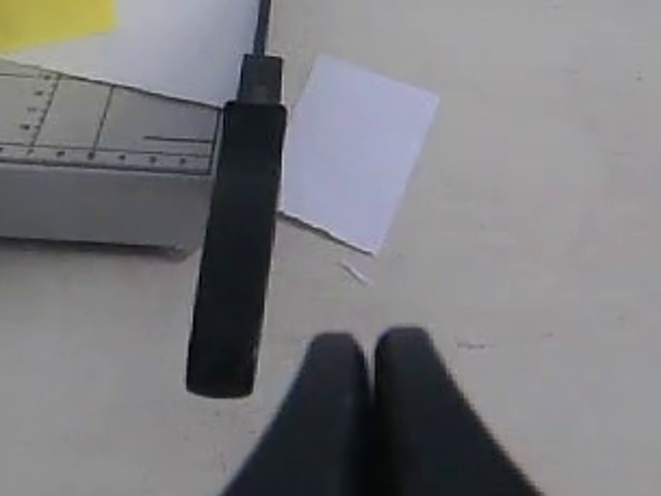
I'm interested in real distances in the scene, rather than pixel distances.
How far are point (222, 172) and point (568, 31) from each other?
0.270 m

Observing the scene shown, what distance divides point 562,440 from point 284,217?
132 millimetres

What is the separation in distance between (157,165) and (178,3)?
0.107 m

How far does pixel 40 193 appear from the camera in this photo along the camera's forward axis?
0.366m

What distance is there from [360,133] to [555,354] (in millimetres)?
133

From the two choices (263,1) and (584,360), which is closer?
(584,360)

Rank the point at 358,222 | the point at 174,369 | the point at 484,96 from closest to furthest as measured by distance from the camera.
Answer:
the point at 174,369
the point at 358,222
the point at 484,96

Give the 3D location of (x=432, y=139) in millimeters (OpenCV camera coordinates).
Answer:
(43, -46, 450)

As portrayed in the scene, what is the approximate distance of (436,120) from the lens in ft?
1.511

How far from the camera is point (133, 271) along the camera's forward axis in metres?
0.381

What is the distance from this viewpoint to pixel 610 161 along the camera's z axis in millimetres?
447

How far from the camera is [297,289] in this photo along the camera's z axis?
38.1 cm

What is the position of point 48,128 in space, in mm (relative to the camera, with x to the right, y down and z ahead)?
(-98, -42, 374)

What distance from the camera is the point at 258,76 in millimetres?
369

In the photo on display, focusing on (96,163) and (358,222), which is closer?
(96,163)

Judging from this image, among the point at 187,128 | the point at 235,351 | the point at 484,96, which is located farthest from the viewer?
the point at 484,96

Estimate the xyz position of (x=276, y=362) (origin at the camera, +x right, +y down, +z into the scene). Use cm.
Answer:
(-1.8, 3.7, 35.6)

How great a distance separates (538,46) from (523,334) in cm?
19.2

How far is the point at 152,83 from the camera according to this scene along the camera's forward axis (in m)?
0.398

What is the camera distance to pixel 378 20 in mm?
518

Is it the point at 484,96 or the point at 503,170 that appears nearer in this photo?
the point at 503,170

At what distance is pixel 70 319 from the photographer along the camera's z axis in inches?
14.32
